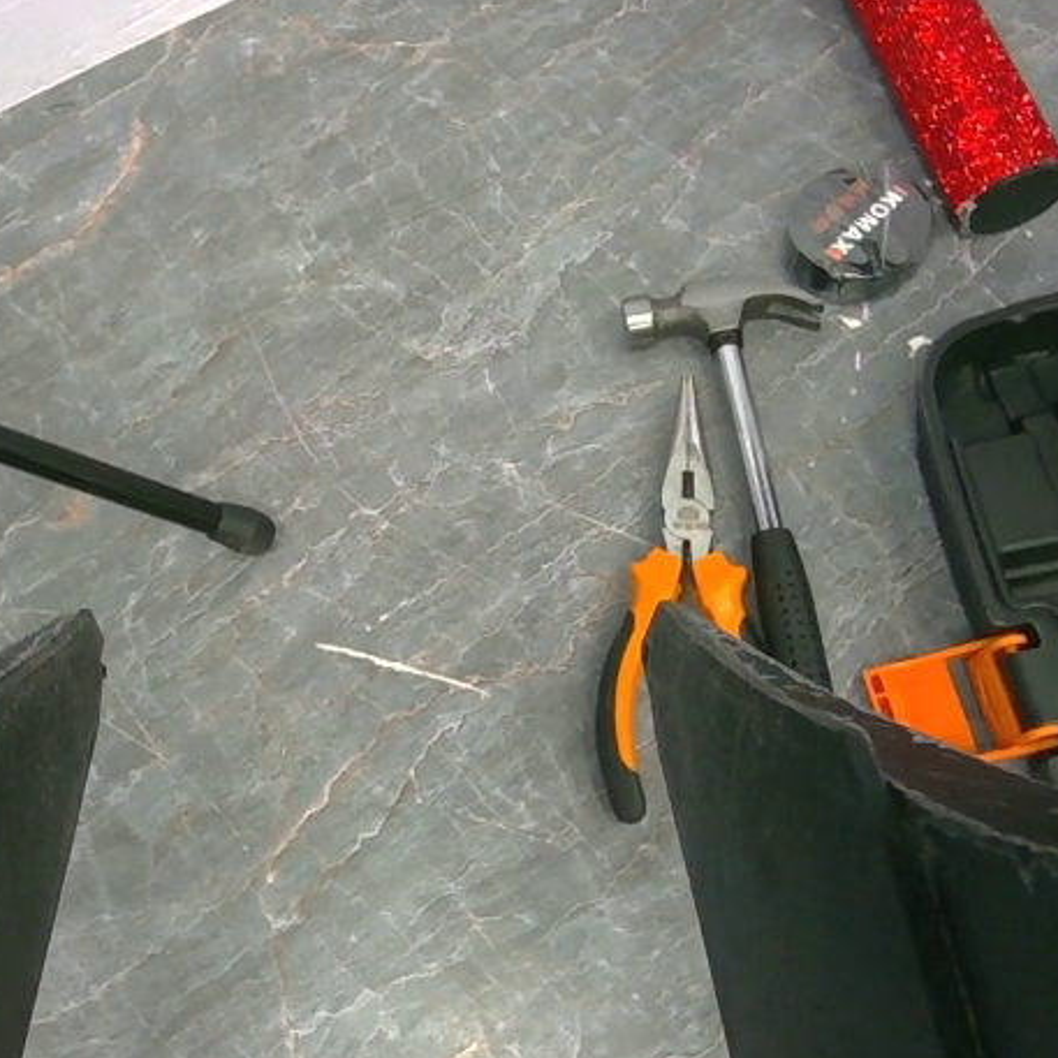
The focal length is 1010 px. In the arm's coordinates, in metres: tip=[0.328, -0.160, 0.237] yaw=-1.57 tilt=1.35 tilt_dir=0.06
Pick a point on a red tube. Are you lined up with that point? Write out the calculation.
Red tube: at (975, 121)
Spot straight below the gripper: (542, 844)
Gap right in the picture: about 0.183 m
Gap up in the picture: about 0.244 m
Picture right, in the arm's axes = (cos(yaw), sin(yaw)) = (cos(-1.57), sin(-1.57)) = (0.001, -1.000)
Picture up, in the arm's axes = (-sin(yaw), cos(yaw)) = (1.000, 0.001)
Move = gap right * picture right + gap up * picture up = 0.183 * (0.001, -1.000) + 0.244 * (1.000, 0.001) = (0.244, -0.183) m
Goal = tip + move = (0.328, -0.160) + (0.244, -0.183) = (0.572, -0.343) m
Length of the move = sqrt(0.244^2 + (-0.183)^2) = 0.305 m
Lined up (within 0.02 m)? 0.305 >= 0.02, so no
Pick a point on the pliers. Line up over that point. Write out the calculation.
Pliers: at (681, 572)
Spot straight below the gripper: (542, 844)
Gap right in the picture: about 0.056 m
Gap up in the picture: about 0.087 m
Picture right, in the arm's axes = (cos(yaw), sin(yaw)) = (cos(-1.57), sin(-1.57)) = (0.001, -1.000)
Picture up, in the arm's axes = (-sin(yaw), cos(yaw)) = (1.000, 0.001)
Move = gap right * picture right + gap up * picture up = 0.056 * (0.001, -1.000) + 0.087 * (1.000, 0.001) = (0.087, -0.056) m
Goal = tip + move = (0.328, -0.160) + (0.087, -0.056) = (0.415, -0.216) m
Length of the move = sqrt(0.087^2 + (-0.056)^2) = 0.103 m
Lined up before moving (within 0.02 m)? 0.103 >= 0.02, so no
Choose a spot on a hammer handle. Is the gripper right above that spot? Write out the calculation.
Hammer handle: at (792, 630)
Spot straight below the gripper: (542, 844)
Gap right in the picture: about 0.089 m
Gap up in the picture: about 0.062 m
Picture right, in the arm's axes = (cos(yaw), sin(yaw)) = (cos(-1.57), sin(-1.57)) = (0.001, -1.000)
Picture up, in the arm's axes = (-sin(yaw), cos(yaw)) = (1.000, 0.001)
Move = gap right * picture right + gap up * picture up = 0.089 * (0.001, -1.000) + 0.062 * (1.000, 0.001) = (0.062, -0.089) m
Goal = tip + move = (0.328, -0.160) + (0.062, -0.089) = (0.390, -0.249) m
Length of the move = sqrt(0.062^2 + (-0.089)^2) = 0.108 m
Lined up (within 0.02 m)? 0.108 >= 0.02, so no
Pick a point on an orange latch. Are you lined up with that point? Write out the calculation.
Orange latch: at (915, 688)
Spot straight below the gripper: (542, 844)
Gap right in the picture: about 0.125 m
Gap up in the picture: about 0.042 m
Picture right, in the arm's axes = (cos(yaw), sin(yaw)) = (cos(-1.57), sin(-1.57)) = (0.001, -1.000)
Picture up, in the arm's axes = (-sin(yaw), cos(yaw)) = (1.000, 0.001)
Move = gap right * picture right + gap up * picture up = 0.125 * (0.001, -1.000) + 0.042 * (1.000, 0.001) = (0.042, -0.125) m
Goal = tip + move = (0.328, -0.160) + (0.042, -0.125) = (0.370, -0.285) m
Length of the move = sqrt(0.042^2 + (-0.125)^2) = 0.132 m
Lined up (within 0.02 m)? 0.132 >= 0.02, so no
